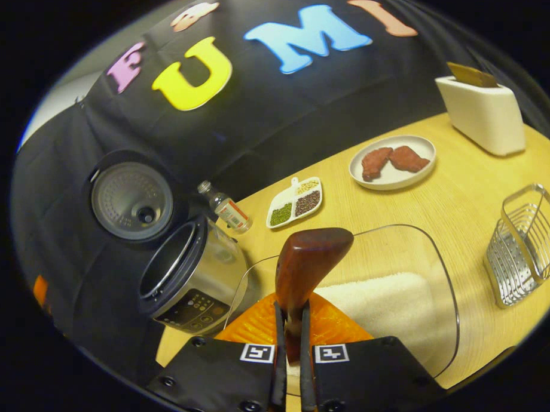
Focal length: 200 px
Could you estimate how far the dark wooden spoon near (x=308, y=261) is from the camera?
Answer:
Approximately 0.080 metres.
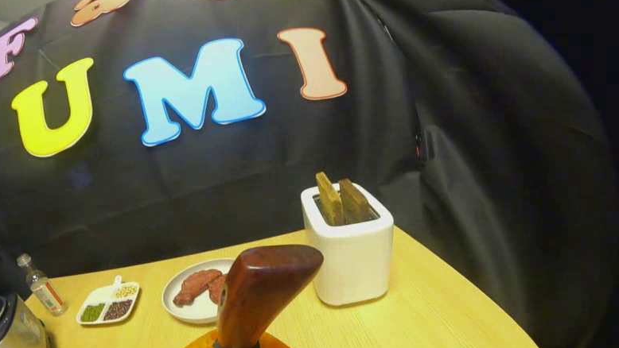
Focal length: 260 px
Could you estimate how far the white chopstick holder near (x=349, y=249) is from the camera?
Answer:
Approximately 0.341 metres.
